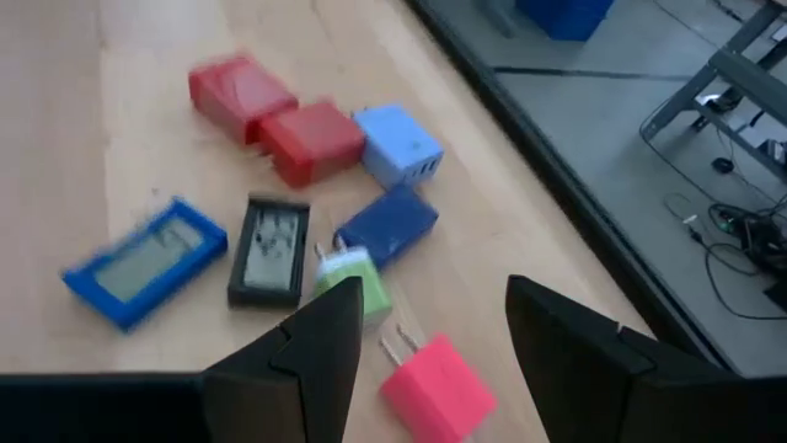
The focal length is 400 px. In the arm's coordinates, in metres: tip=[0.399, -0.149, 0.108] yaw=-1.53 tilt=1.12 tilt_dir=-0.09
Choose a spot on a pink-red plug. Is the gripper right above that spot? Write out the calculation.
Pink-red plug: at (438, 388)
Where the gripper would land: (360, 412)
Offset right in the image ≈ 0.027 m
Offset up in the image ≈ 0.002 m
Image right, in the arm's axes = (cos(yaw), sin(yaw)) = (cos(-1.53), sin(-1.53)) = (0.041, -0.999)
Image up, in the arm's axes = (-sin(yaw), cos(yaw)) = (0.999, 0.041)
Move = offset right * image right + offset up * image up = 0.027 * (0.041, -0.999) + 0.002 * (0.999, 0.041) = (0.003, -0.027) m
Goal = tip + move = (0.399, -0.149) + (0.003, -0.027) = (0.402, -0.176) m
Distance to move = sqrt(0.003^2 + (-0.027)^2) = 0.027 m
Lined up (within 0.02 m)? 0.027 >= 0.02, so no
